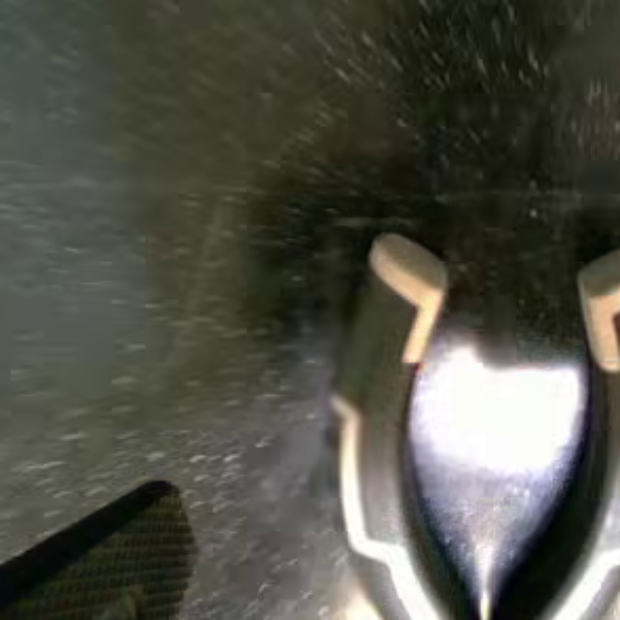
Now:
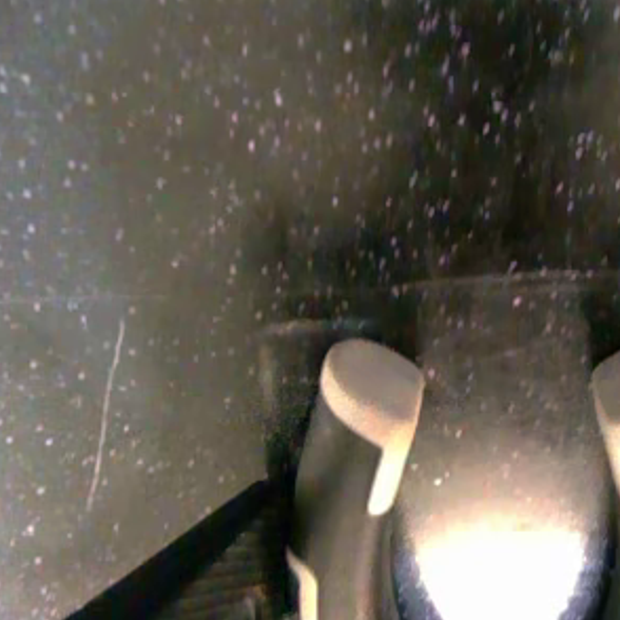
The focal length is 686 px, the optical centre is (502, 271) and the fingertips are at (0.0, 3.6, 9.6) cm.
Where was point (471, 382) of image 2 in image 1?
[493, 277]
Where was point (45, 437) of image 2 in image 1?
[147, 301]
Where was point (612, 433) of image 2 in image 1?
[592, 305]
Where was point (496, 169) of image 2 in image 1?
[526, 107]
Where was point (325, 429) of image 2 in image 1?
[370, 300]
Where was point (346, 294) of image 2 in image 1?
[402, 198]
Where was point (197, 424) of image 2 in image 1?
[269, 297]
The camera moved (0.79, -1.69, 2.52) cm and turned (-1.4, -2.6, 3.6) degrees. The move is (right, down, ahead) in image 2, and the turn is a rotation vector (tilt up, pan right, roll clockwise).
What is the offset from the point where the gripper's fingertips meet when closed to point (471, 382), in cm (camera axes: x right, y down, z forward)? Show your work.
Same point in image 1: (493, 277)
Lens distortion: small
Corrected for the turn = (493, 277) rotated by (1.4, 2.6, -3.6) degrees = (524, 260)
Shift in y = 260 - 382 = -122 px
Pixels from centre = 260 - 271 = -11 px
Depth = (focal length · move down - pixels from centre · move ahead) / shift = (686 · (-1.69) - (-11) · 2.52) / (-122) = (-1159.34 - (-27.72)) / (-122) = -1131.62 / (-122) = 9.3 cm
Right of the camera = (x - centre x) · depth / focal length = (471 - 502) · 9.3 / 686 = -0.4 cm
Down from the camera = (y - centre y) · depth / focal length = (382 - 271) · 9.3 / 686 = 1.5 cm
Offset = (right, down, depth) - fingertips = (-0.4, 1.5, 9.3) - (0.0, 3.6, 9.6) = (-0.4, -2.1, -0.3) cm
Would closing now pinch that exact spot? no
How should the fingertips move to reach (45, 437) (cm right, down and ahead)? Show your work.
Same point in image 1: (147, 301)
Lens distortion: small
Corrected for the turn = (147, 301) rotated by (1.4, 2.6, -3.6) degrees = (188, 305)
Shift in x = 188 - 45 = 143 px
Pixels from centre = 188 - 502 = -314 px
Depth = (focal length · move right - pixels from centre · move ahead) / shift = (686 · 0.79 - (-314) · 2.52) / 143 = (541.94 - (-791.28)) / 143 = 1333.22 / 143 = 9.3 cm
Right of the camera = (x - centre x) · depth / focal length = (45 - 502) · 9.3 / 686 = -6.2 cm
Down from the camera = (y - centre y) · depth / focal length = (437 - 271) · 9.3 / 686 = 2.3 cm
Offset = (right, down, depth) - fingertips = (-6.2, 2.3, 9.3) - (0.0, 3.6, 9.6) = (-6.2, -1.3, -0.3) cm
Would closing now pinch that exact spot? no
